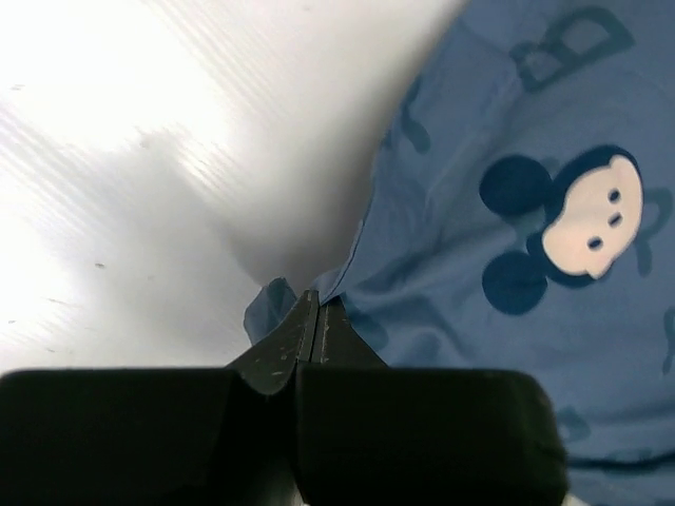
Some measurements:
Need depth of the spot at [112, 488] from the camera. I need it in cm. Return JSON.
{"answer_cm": 2.9}
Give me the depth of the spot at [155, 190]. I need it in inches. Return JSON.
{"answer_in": 8.6}
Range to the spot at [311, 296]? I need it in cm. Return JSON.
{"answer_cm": 14.0}
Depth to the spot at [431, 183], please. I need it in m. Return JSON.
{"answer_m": 0.229}
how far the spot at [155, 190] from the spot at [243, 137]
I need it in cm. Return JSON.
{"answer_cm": 5.5}
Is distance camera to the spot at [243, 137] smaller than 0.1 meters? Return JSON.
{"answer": false}
